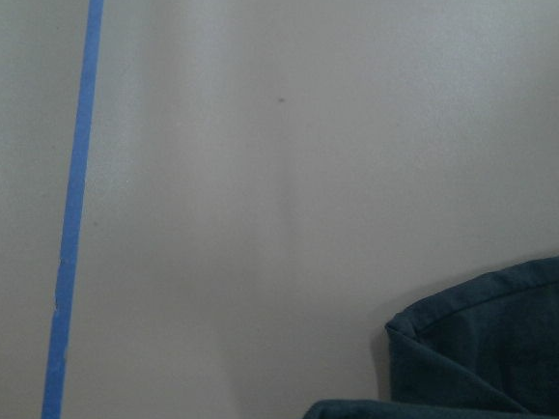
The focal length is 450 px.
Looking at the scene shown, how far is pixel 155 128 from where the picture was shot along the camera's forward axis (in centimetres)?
27.2

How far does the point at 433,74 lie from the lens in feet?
0.906

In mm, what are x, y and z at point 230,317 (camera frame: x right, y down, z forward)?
(-26, 58, 240)

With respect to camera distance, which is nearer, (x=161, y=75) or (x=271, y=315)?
(x=271, y=315)

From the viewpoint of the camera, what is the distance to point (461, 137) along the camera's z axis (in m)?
0.264

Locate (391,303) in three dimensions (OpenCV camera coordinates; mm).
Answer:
(60, 50, 240)

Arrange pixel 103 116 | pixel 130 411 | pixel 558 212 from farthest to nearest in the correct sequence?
pixel 103 116
pixel 558 212
pixel 130 411

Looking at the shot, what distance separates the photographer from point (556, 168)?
10.15 inches

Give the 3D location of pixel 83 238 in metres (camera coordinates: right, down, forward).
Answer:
(-0.112, 0.017, 0.254)

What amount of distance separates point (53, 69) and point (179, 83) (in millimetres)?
83

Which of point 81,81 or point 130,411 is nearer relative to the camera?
point 130,411

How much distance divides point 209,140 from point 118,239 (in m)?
0.078

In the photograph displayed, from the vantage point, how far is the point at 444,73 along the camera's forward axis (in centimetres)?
27.6

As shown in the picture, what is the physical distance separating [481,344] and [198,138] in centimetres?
19.2

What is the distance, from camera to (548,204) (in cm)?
25.2

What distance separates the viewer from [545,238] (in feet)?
0.811

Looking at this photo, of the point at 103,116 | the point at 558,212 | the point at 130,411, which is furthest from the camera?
the point at 103,116

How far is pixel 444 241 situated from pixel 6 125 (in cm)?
27.0

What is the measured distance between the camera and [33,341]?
0.786ft

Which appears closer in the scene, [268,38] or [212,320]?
[212,320]

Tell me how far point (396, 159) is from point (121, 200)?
0.161m

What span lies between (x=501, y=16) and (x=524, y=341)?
0.198 m

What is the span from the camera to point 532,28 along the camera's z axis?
0.931 feet
